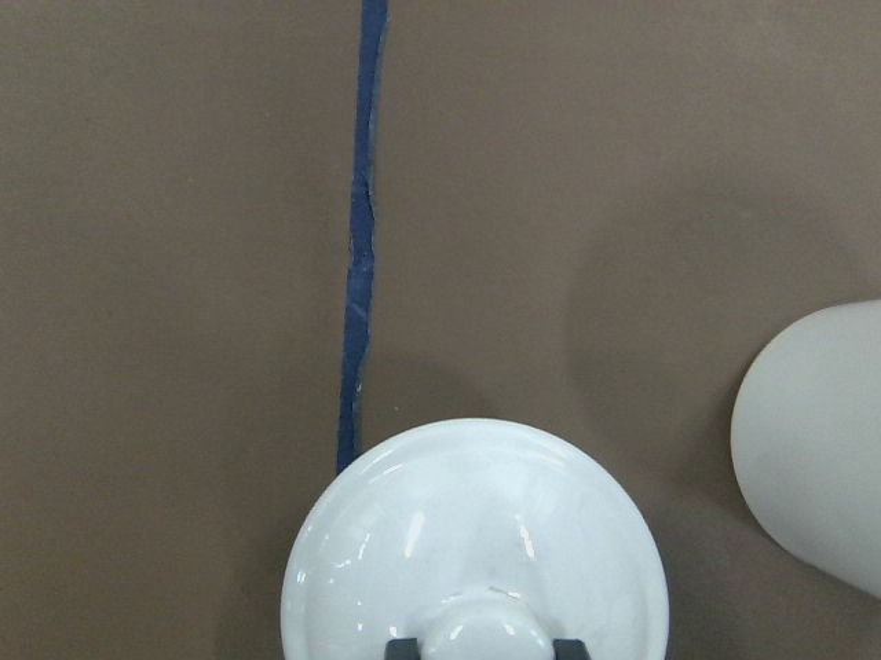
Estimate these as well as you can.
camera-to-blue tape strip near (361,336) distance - 229 millimetres
